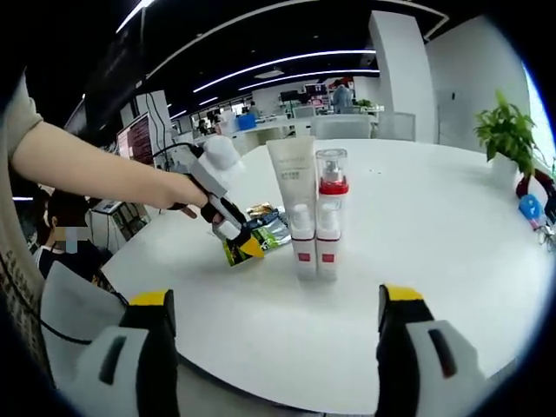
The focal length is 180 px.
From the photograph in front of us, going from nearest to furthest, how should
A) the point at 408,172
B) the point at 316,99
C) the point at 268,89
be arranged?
the point at 408,172
the point at 316,99
the point at 268,89

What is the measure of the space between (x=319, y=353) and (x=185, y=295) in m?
0.23

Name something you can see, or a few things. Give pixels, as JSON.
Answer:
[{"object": "large round white table", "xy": [434, 226]}, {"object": "potted plant", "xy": [506, 139]}]

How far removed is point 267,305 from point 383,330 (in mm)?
189

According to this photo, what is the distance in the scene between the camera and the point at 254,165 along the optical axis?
810mm

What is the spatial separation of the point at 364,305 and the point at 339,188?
15.4 centimetres

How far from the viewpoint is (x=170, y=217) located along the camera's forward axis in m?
0.52

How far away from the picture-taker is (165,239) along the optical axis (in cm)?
41.8

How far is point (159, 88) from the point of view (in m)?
3.30

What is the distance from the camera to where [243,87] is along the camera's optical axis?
4.84m

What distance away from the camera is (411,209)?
32.8 cm

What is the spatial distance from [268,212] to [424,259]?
348 mm

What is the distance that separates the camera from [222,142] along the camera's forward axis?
0.22m

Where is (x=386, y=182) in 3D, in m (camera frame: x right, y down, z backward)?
(0.318, -0.075, -0.455)

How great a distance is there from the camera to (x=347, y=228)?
32.8 cm

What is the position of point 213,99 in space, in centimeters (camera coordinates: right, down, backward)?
(-202.4, -351.6, -491.1)

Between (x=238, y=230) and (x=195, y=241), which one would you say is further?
(x=195, y=241)

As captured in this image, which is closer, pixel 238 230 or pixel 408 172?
pixel 238 230
